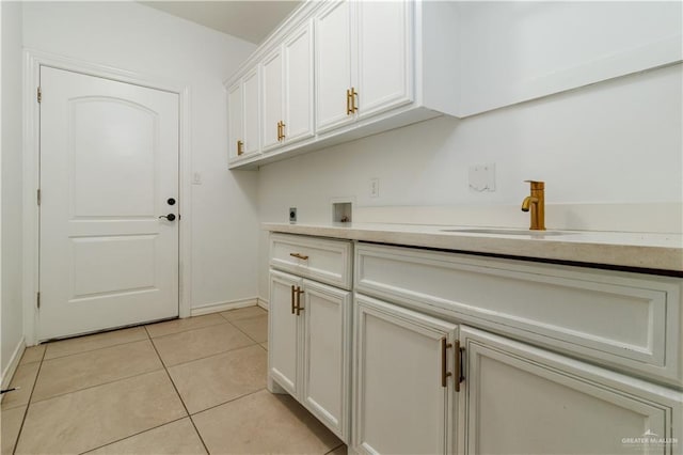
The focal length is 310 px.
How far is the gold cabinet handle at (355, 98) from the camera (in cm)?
155.2
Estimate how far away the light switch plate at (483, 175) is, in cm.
135.3
